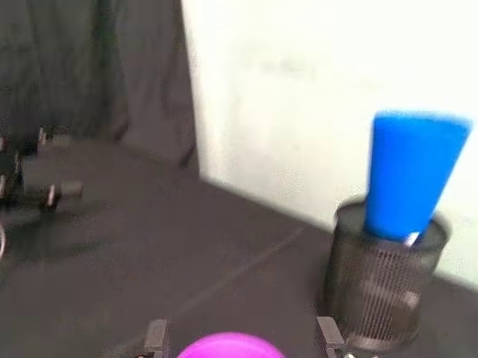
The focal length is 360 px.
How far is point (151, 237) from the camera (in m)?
0.45
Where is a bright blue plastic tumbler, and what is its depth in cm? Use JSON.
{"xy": [416, 149], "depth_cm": 23.1}
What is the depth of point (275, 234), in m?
0.46
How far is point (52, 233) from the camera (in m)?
0.45
